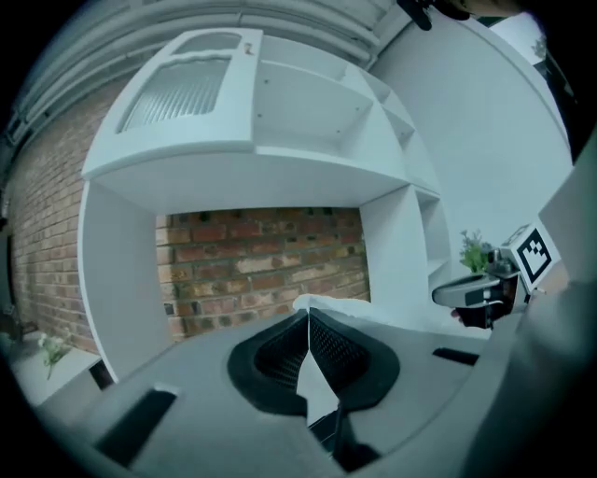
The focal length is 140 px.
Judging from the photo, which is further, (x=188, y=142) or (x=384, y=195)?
(x=384, y=195)

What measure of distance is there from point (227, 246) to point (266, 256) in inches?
5.11

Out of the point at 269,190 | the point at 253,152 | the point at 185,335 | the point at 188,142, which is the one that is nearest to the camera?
the point at 188,142

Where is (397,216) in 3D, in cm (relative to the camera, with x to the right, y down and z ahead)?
(28.8, -6.9, 37.5)

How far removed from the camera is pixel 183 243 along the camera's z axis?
0.367 metres

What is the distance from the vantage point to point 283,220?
0.487 meters

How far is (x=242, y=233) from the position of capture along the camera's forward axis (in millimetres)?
437

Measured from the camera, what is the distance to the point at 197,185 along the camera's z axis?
0.701ft

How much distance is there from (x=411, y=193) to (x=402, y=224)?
0.093m

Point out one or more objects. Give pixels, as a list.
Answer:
- tissue [328,303]

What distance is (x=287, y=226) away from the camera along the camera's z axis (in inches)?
19.35

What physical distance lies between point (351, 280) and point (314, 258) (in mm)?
196

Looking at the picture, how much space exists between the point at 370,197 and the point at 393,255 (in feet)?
0.655

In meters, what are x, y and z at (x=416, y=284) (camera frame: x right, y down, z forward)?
(0.328, 0.130, 0.329)

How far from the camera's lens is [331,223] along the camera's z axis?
55.6 centimetres

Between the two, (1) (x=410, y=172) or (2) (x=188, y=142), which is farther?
(1) (x=410, y=172)

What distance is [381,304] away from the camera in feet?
1.466

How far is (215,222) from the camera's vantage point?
40.9 centimetres
